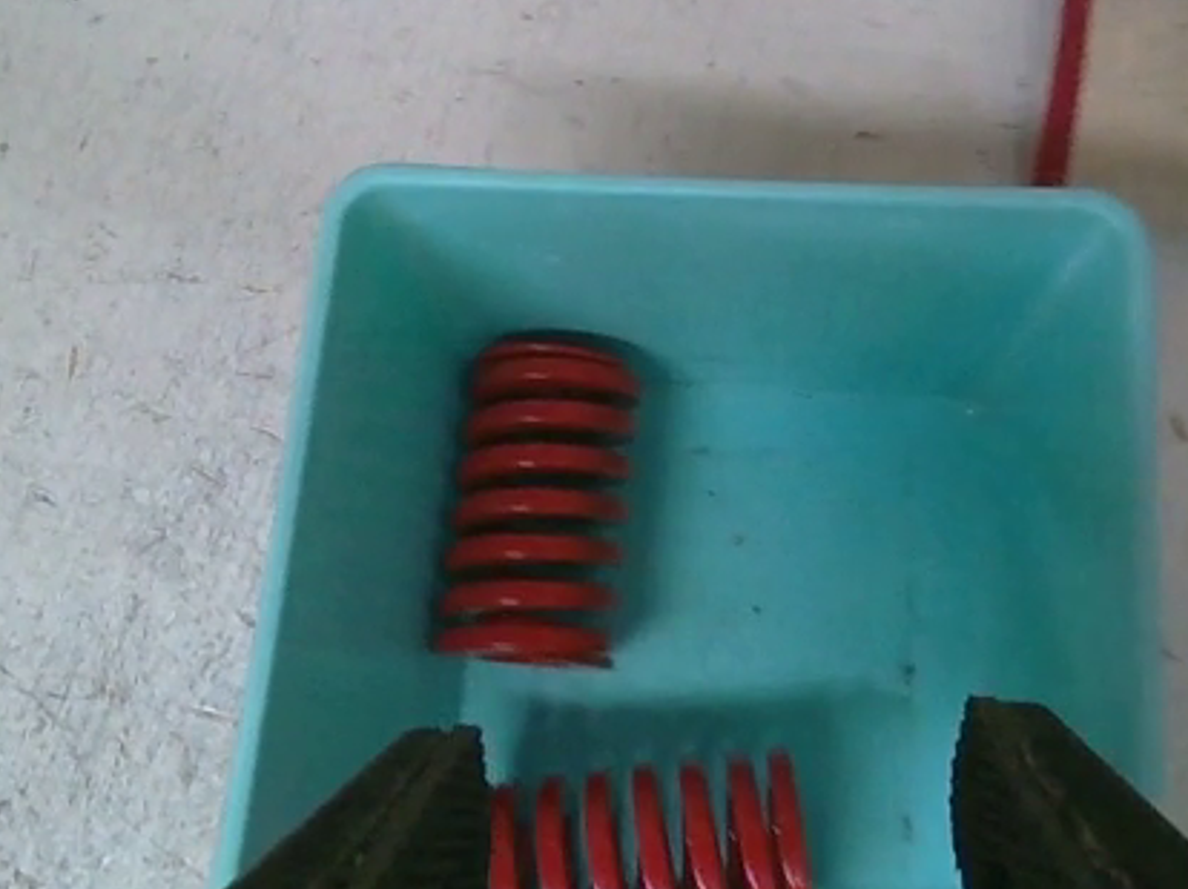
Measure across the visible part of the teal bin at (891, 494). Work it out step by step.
Real span ~ 10.6 cm
Opposite edges: (282, 491), (1156, 638)
Span in the image = sqrt((1156 - 282)**2 + (638 - 491)**2) = 886 px
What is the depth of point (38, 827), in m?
0.194
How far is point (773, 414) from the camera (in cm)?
20.8
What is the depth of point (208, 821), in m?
0.193
